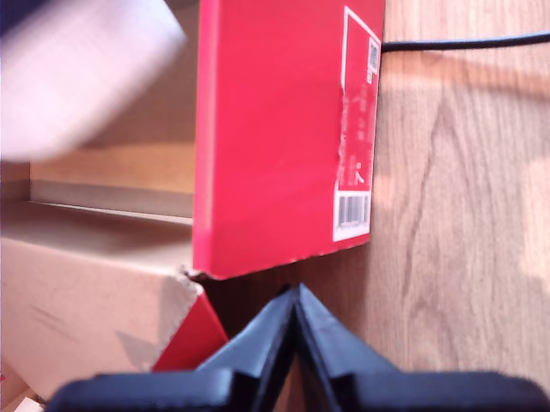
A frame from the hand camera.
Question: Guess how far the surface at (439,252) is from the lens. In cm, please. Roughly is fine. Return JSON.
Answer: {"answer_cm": 18}

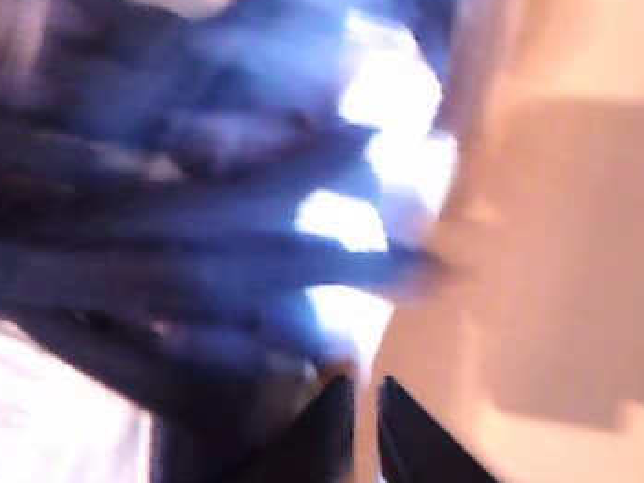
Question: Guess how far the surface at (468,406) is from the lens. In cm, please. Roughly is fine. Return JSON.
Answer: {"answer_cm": 18}

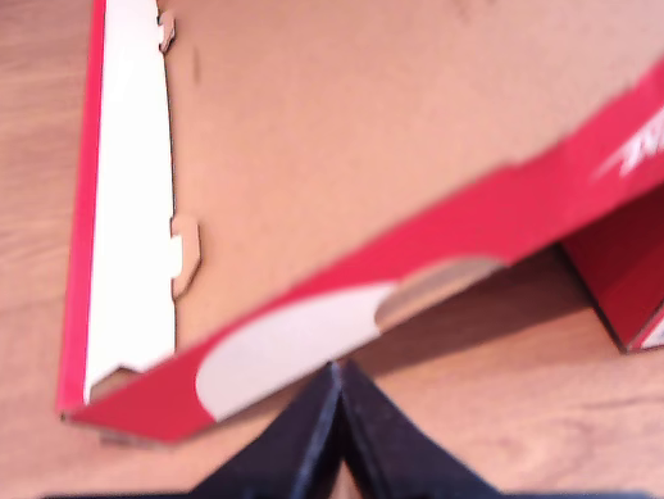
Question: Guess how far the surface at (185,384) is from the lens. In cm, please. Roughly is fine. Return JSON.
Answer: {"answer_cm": 17}

